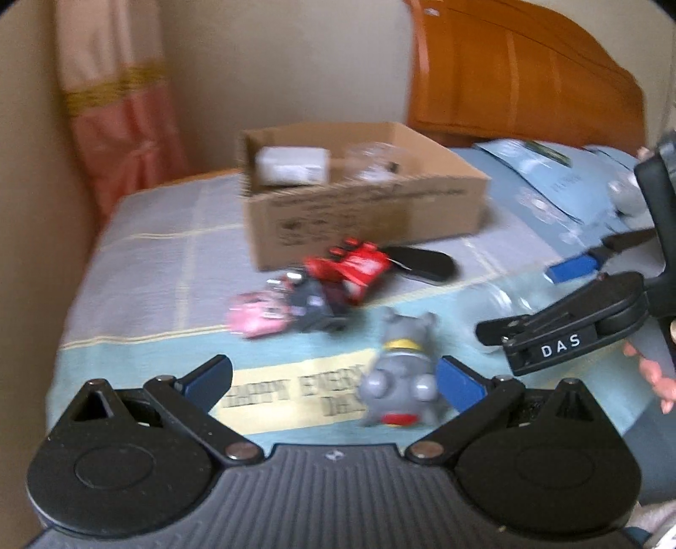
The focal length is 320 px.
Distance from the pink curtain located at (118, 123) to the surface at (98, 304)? 455 mm
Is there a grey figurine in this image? yes
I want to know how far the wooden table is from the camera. no wooden table in view
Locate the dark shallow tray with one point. not visible
